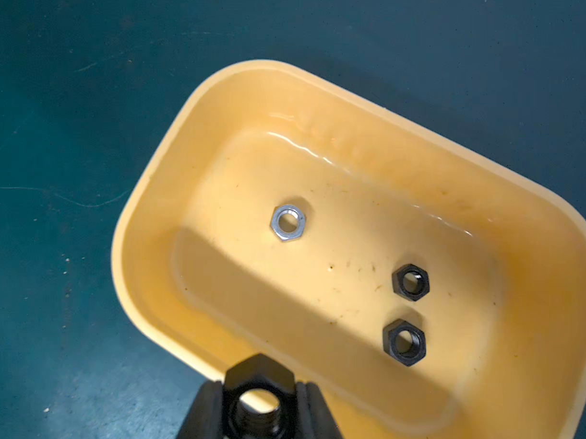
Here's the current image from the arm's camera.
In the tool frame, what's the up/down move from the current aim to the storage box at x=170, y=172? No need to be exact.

up by 1 inch

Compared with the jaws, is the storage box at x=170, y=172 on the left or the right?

left

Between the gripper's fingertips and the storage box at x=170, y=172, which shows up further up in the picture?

the storage box at x=170, y=172

